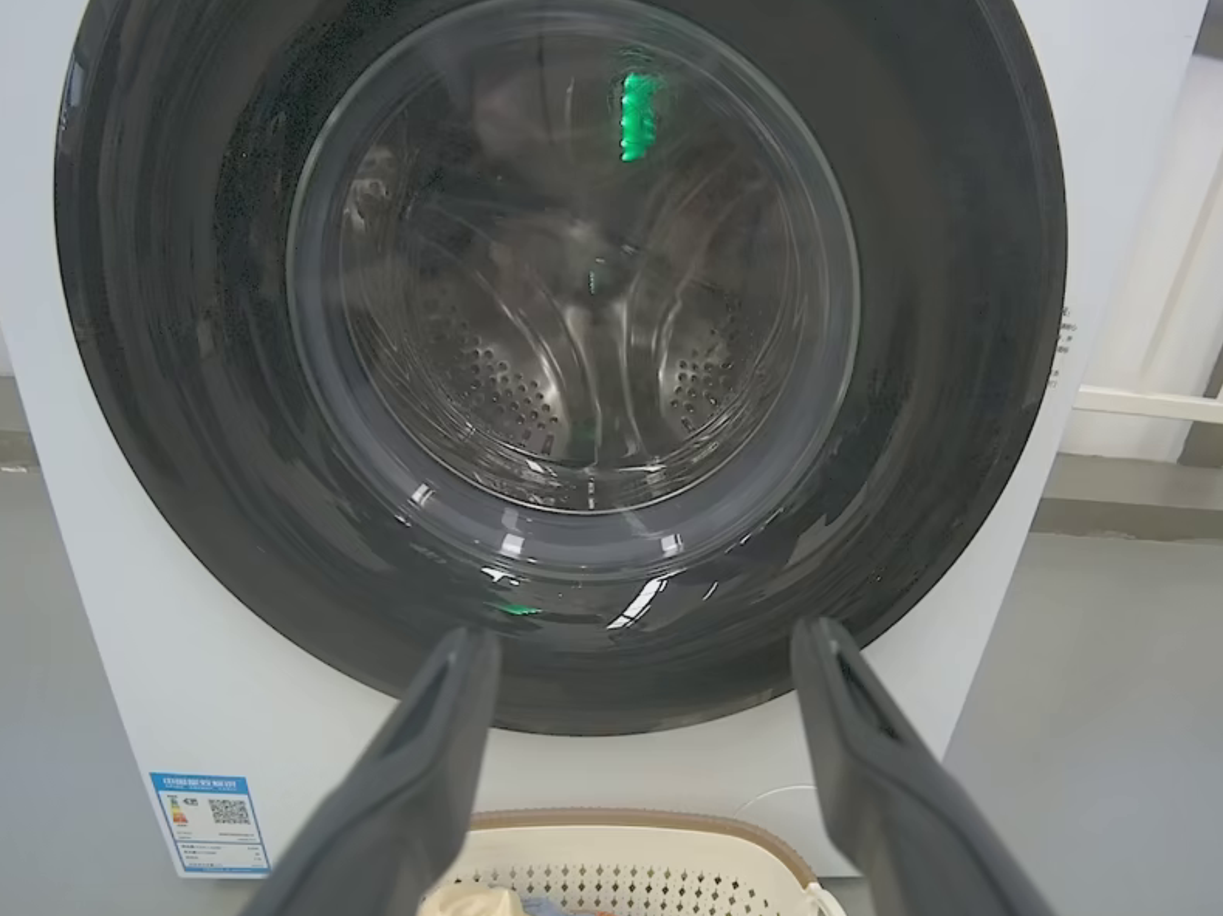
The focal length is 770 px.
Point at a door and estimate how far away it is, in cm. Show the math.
Location: (963, 282)
Edge pixels: (81, 353), (1053, 353)
Size in pixels = 1053 - 81 = 972 px
Actual size ~ 46.1 cm
Depth = focal length * actual size / size in pixels = 770 * 46.1 / 972 = 36.5 cm
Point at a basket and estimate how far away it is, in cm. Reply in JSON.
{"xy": [669, 884], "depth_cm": 53.4}
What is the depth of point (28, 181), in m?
0.345
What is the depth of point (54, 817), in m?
0.612
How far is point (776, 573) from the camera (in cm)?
43.8
